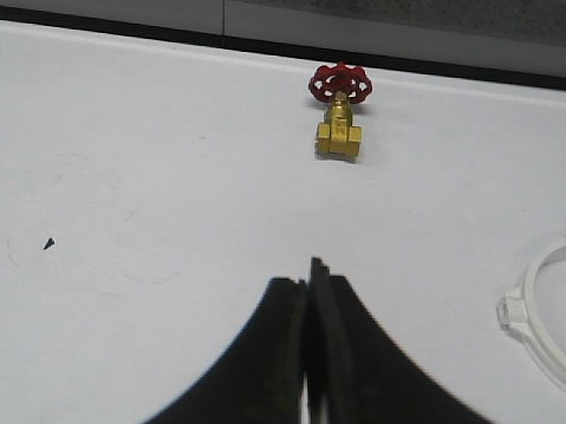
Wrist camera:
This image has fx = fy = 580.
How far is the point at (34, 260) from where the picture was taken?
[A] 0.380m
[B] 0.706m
A
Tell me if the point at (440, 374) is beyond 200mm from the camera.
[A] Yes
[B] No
A
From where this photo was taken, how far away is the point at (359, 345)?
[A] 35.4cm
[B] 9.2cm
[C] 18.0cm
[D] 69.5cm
B
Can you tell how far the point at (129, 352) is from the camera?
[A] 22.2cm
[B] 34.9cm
B
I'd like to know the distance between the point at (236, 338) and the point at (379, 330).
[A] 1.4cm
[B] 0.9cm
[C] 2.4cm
C
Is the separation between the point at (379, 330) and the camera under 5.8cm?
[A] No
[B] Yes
A
